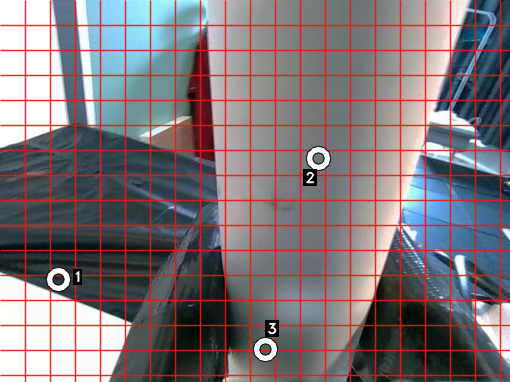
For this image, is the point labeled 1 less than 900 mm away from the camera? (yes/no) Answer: Yes.
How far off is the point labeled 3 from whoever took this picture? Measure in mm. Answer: The point labeled 3 sits about 66 mm away.
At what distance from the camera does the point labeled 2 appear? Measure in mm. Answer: Estimated at 52 mm.
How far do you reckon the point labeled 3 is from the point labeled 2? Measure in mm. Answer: That's roughly 41 mm.
